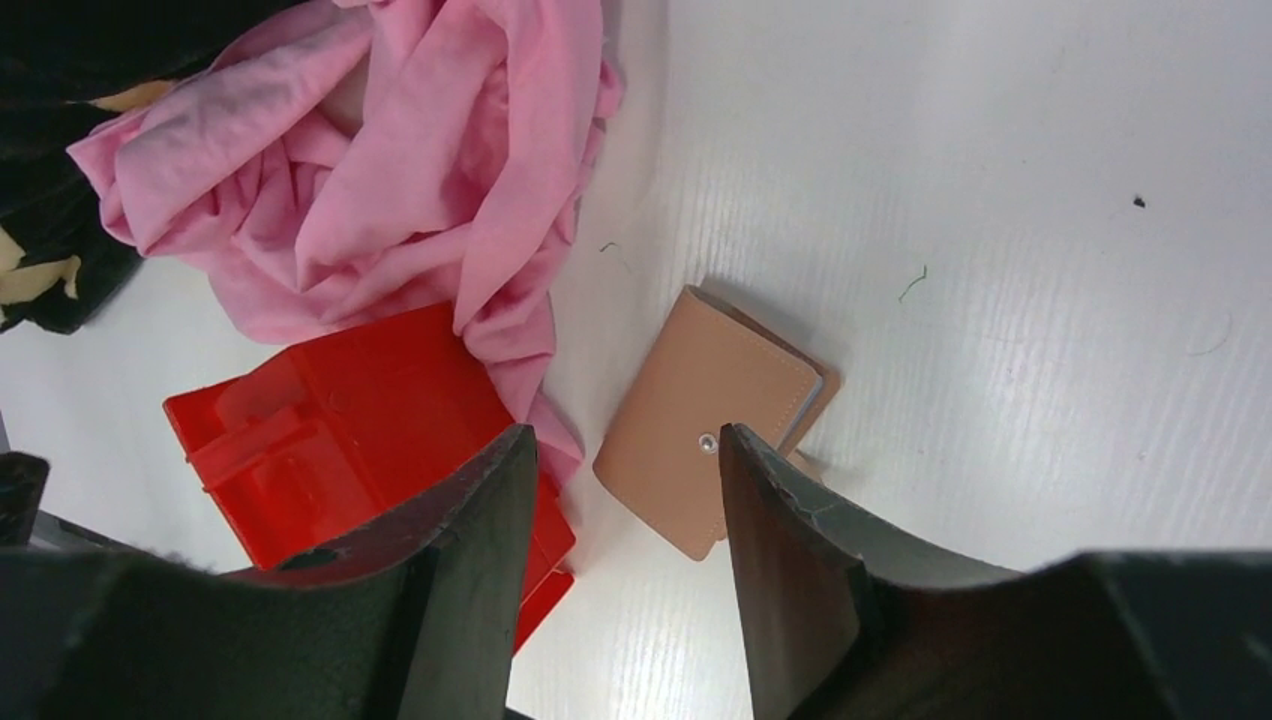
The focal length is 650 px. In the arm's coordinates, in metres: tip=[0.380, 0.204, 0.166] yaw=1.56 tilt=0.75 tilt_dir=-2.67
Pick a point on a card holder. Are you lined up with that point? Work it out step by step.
Card holder: pixel (722, 375)
Where the gripper would land, going straight down: (754, 333)
Offset right in the picture: about -0.013 m
Offset up in the picture: about -0.019 m
Picture right, in the arm's axes = (cos(yaw), sin(yaw)) = (cos(1.56), sin(1.56)) = (0.011, 1.000)
Picture up, in the arm's axes = (-sin(yaw), cos(yaw)) = (-1.000, 0.011)
Move = offset right * picture right + offset up * picture up = -0.013 * (0.011, 1.000) + (-0.019) * (-1.000, 0.011) = (0.019, -0.013) m
Target = tip + move = (0.380, 0.204) + (0.019, -0.013) = (0.399, 0.191) m
Distance to move = sqrt(0.019^2 + (-0.013)^2) = 0.023 m
Lined up (within 0.02 m)? 0.023 >= 0.02, so no
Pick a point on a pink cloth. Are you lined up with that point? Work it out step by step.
Pink cloth: pixel (342, 231)
Where the gripper would land, going straight down: (754, 333)
Offset right in the picture: about -0.170 m
Offset up in the picture: about 0.039 m
Picture right, in the arm's axes = (cos(yaw), sin(yaw)) = (cos(1.56), sin(1.56)) = (0.011, 1.000)
Picture up, in the arm's axes = (-sin(yaw), cos(yaw)) = (-1.000, 0.011)
Move = offset right * picture right + offset up * picture up = -0.170 * (0.011, 1.000) + 0.039 * (-1.000, 0.011) = (-0.041, -0.170) m
Target = tip + move = (0.380, 0.204) + (-0.041, -0.170) = (0.339, 0.034) m
Distance to move = sqrt((-0.041)^2 + (-0.170)^2) = 0.175 m
Lined up (within 0.02 m)? 0.175 >= 0.02, so no
